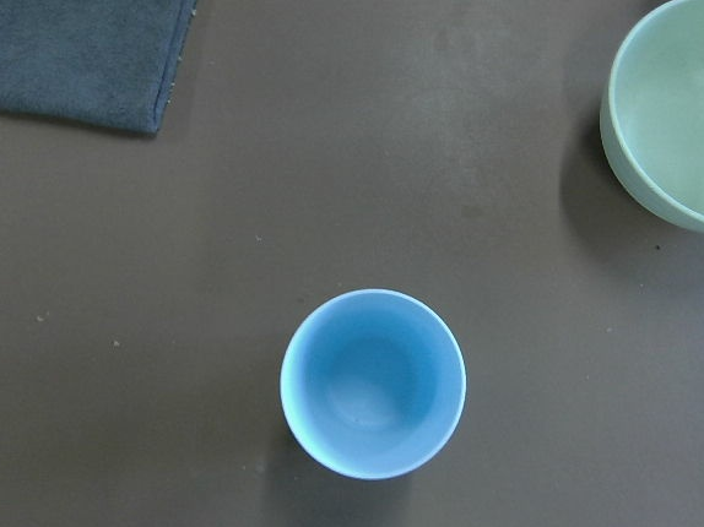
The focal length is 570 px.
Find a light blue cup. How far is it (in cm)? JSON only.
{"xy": [374, 371], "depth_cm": 31.7}
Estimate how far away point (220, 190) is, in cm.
33.8
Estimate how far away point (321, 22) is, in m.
0.362
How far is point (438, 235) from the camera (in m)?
0.334
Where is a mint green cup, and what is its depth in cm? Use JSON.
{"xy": [682, 118], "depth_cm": 34.3}
